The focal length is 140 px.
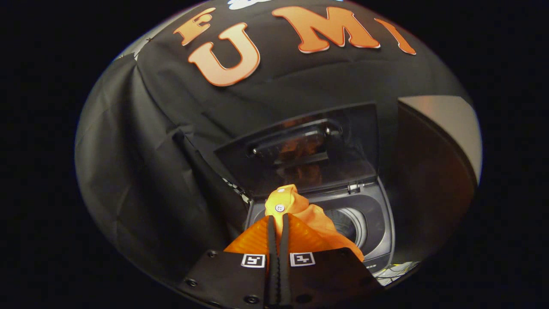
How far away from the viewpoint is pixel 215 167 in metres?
0.762

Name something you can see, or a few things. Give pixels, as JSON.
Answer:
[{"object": "washing machine", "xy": [369, 223]}, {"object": "garment", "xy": [296, 210]}]

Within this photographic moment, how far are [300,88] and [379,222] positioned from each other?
0.579 meters

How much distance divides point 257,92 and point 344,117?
429mm

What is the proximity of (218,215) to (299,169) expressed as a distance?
655 millimetres

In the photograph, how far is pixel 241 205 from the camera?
89.6cm

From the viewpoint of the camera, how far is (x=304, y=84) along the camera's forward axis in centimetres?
47.2

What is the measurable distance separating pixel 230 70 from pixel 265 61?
0.154 m

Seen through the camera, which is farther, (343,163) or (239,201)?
(239,201)

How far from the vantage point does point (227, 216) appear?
2.591 ft

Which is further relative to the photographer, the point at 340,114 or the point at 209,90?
the point at 209,90

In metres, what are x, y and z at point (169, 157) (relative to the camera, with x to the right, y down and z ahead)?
(-0.530, -0.016, 0.532)

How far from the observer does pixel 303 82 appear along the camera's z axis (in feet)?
1.522

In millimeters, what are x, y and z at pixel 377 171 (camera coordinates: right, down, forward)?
(262, 34, 307)

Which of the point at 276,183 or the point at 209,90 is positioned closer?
the point at 276,183

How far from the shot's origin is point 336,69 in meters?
0.396

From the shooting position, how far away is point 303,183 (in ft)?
1.260

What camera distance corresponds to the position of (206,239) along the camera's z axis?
0.589 metres
